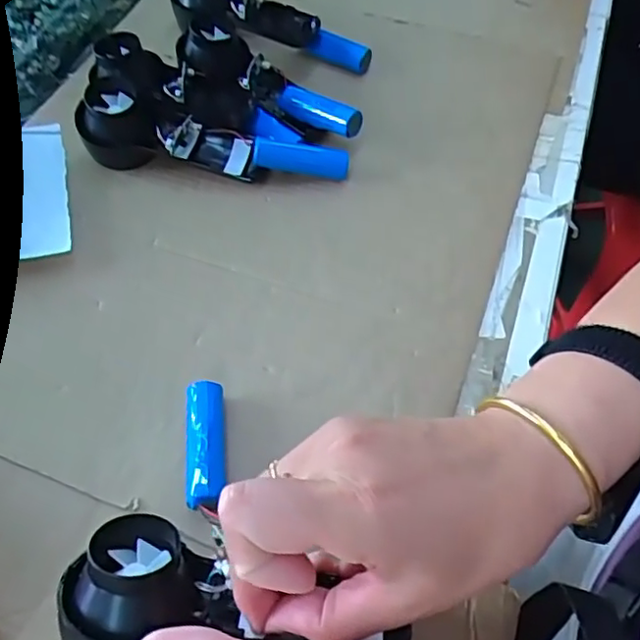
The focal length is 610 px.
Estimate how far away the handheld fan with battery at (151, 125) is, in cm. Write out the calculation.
Endpoints: (84, 97), (345, 179)
Physical size ≈ 21.2 cm
Apparent size = sqrt((345 - 84)^2 + (179 - 97)^2) = 274 px
Distance = focal length * physical size / apparent size = 610 * 21.2 / 274 = 47.2 cm
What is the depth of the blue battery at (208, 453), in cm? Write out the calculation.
Endpoints: (206, 380), (205, 508)
Physical size ≈ 7.4 cm
Apparent size = sqrt((206 - 205)^2 + (508 - 380)^2) = 128 px
Distance = focal length * physical size / apparent size = 610 * 7.4 / 128 = 35.3 cm
